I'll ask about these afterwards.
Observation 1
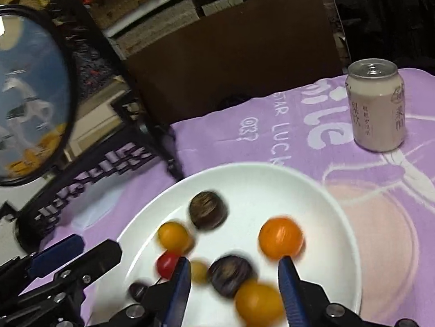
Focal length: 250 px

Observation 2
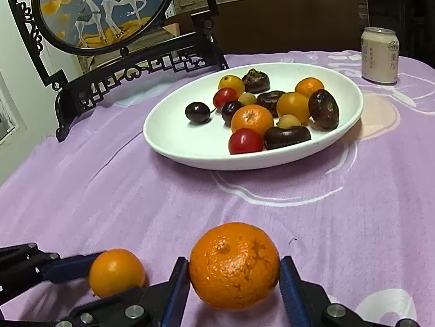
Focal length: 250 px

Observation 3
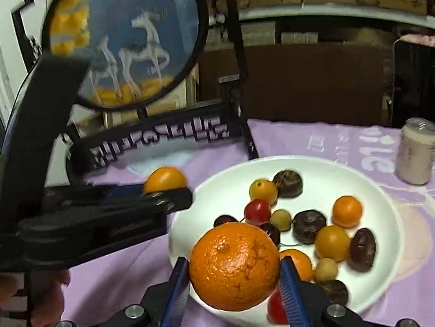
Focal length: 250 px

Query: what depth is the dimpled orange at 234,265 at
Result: 0.107 m
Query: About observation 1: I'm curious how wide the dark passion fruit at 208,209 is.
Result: 0.039 m
